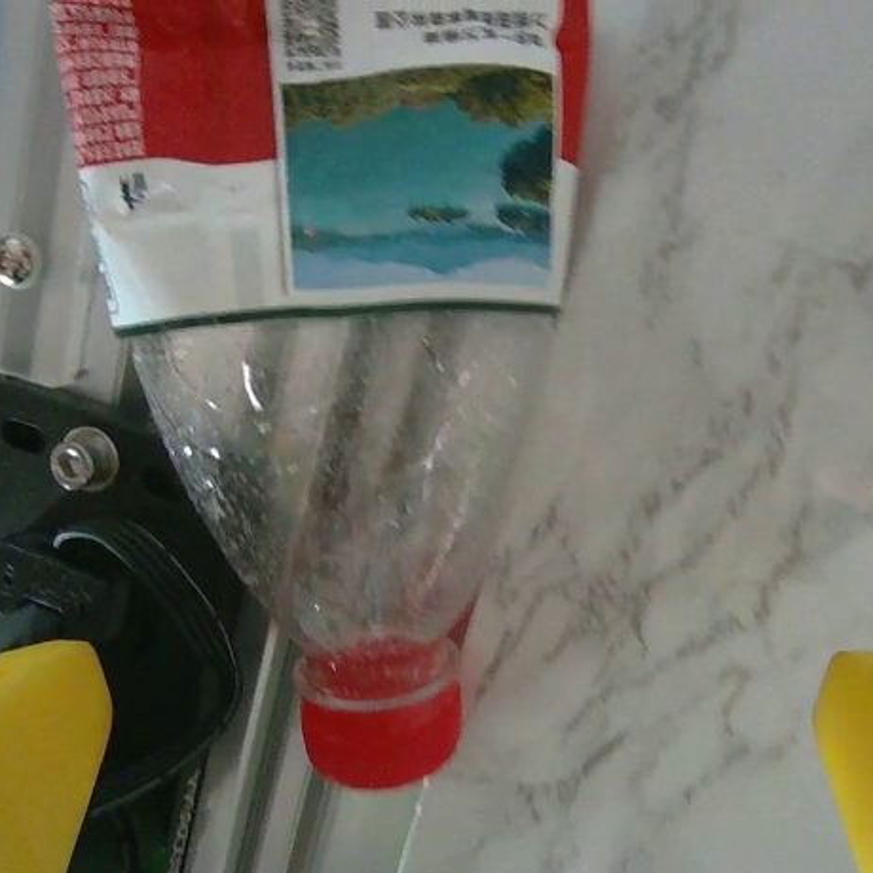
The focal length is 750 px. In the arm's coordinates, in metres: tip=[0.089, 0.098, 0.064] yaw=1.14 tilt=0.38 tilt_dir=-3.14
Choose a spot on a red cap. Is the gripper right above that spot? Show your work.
Red cap: pixel (380, 701)
Spot straight below the gripper: (507, 553)
Offset right in the image ≈ -0.019 m
Offset up in the image ≈ -0.020 m
Image right, in the arm's axes = (cos(yaw), sin(yaw)) = (cos(1.14), sin(1.14)) = (0.418, 0.909)
Image up, in the arm's axes = (-sin(yaw), cos(yaw)) = (-0.909, 0.418)
Move = offset right × image right + offset up × image up = -0.019 × (0.418, 0.909) + (-0.020) × (-0.909, 0.418) = (0.010, -0.026) m
Target = tip + move = (0.089, 0.098) + (0.010, -0.026) = (0.099, 0.072) m
Length of the move = √(0.010² + (-0.026)²) = 0.028 m
Lined up (within 0.02 m)? 0.028 ≥ 0.02, so no
